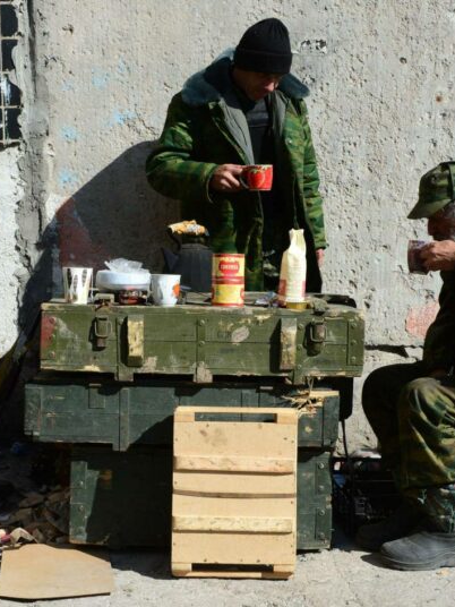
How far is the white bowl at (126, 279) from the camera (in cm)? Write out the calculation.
Endpoints: (94, 280), (150, 280)
Real size ≈ 24.2 cm
Apparent size = 150 − 94 = 56 px
Focal length ≈ 920 px
Depth = focal length × real size / apparent size = 920 × 24.2 / 56 = 397.6 cm
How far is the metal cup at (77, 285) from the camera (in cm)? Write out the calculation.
Endpoints: (77, 266), (77, 304)
Real size ≈ 16.3 cm
Apparent size = 304 − 266 = 38 px
Depth = focal length × real size / apparent size = 920 × 16.3 / 38 = 394.6 cm
